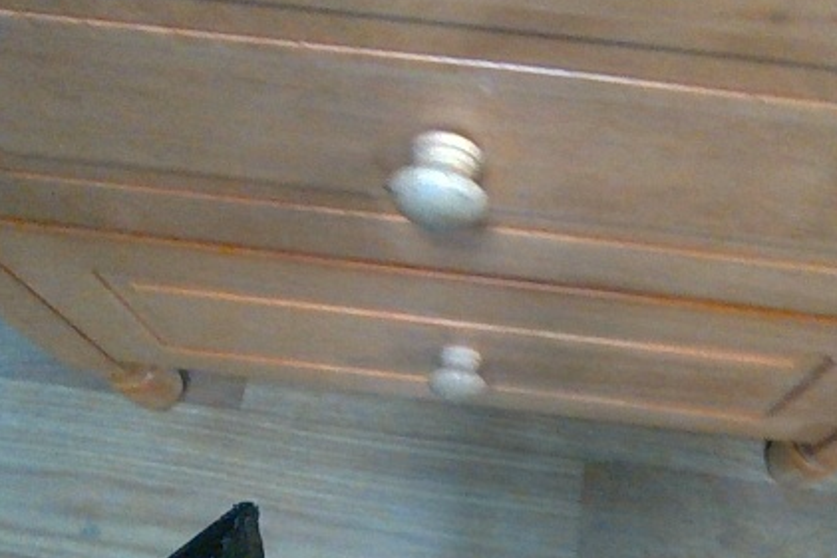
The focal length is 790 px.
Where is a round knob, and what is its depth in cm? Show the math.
Location: (436, 193)
Opposite edges: (430, 131), (442, 230)
Apparent size = √((442 − 430)² + (230 − 131)²) = 100 px
Physical size ≈ 2.5 cm
Distance from the camera = focal length × physical size ÷ apparent size = 790 × 2.5 ÷ 100 = 19.8 cm
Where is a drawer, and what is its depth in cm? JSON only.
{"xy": [158, 302], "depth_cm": 33.2}
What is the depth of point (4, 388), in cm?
52.0
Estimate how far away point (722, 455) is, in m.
0.517
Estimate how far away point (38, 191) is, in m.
0.254
